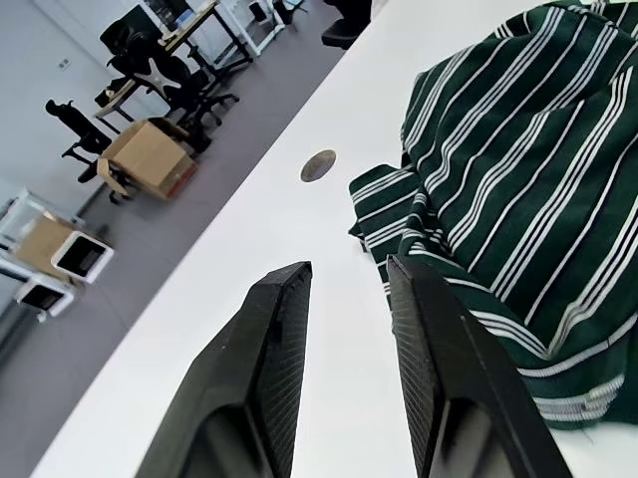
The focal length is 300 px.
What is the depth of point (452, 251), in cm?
22.0
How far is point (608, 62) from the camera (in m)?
0.23
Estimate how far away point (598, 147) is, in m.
0.20
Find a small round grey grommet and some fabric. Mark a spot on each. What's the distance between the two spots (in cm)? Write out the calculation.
Small round grey grommet: at (322, 161), depth ≈ 39.4 cm
Fabric: at (510, 194), depth ≈ 21.2 cm
Offset across the image ≈ 15.7 cm
Depth offset = 39.4 - 21.2 = 18.2 cm
Total distance = sqrt(offset across the image^2 + depth offset^2) = sqrt(15.7^2 + 18.2^2) = 24.0 cm
